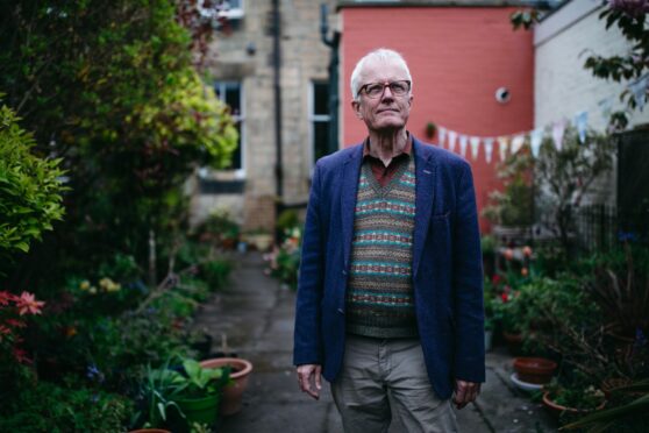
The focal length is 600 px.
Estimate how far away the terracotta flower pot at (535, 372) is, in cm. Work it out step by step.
Edges: (513, 365), (555, 369)
Real size ≈ 32.9 cm
Apparent size = √((555 - 513)² + (369 - 365)²) = 42 px
Depth = focal length × real size / apparent size = 600 × 32.9 / 42 = 470.0 cm
